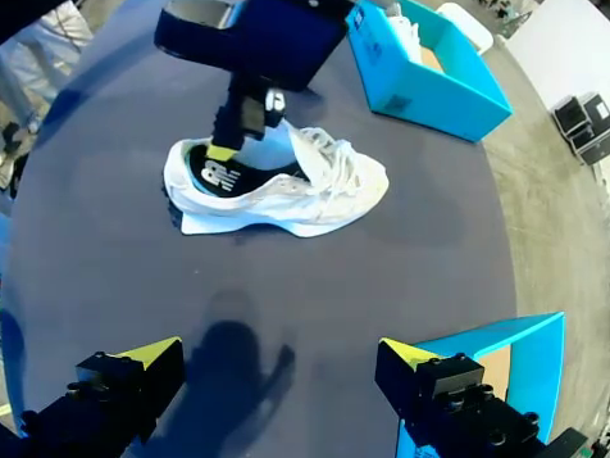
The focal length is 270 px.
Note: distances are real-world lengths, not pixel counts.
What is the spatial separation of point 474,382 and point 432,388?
0.061 ft

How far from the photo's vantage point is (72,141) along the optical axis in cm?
31.2

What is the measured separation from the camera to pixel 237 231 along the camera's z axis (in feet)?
1.12

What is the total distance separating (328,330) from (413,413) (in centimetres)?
26.6

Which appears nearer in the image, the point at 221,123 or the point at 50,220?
the point at 221,123

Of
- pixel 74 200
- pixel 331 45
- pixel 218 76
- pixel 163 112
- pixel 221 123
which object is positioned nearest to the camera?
pixel 331 45

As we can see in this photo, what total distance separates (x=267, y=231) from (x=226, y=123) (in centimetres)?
16.5

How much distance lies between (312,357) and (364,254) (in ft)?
0.52

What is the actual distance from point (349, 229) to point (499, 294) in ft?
1.18

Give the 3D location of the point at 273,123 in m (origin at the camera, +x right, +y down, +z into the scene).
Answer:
(-0.020, -0.071, 0.170)

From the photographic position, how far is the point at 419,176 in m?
0.45

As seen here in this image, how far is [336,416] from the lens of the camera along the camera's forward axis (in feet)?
0.98

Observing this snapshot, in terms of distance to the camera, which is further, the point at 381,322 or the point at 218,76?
the point at 218,76

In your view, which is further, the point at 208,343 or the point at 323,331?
the point at 323,331

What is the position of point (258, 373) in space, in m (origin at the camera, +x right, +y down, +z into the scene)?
(-0.055, 0.178, 0.295)

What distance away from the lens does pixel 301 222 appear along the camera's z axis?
33.1 centimetres

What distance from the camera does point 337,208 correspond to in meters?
0.33

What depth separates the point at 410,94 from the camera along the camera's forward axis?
413 mm

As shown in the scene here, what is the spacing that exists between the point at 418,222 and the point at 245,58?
36.9 centimetres

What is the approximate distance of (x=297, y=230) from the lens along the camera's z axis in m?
0.35

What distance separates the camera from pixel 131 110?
1.161ft

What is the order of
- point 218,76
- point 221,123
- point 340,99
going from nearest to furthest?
1. point 221,123
2. point 218,76
3. point 340,99

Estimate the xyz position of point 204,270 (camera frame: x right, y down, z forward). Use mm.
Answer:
(-125, 50, 316)
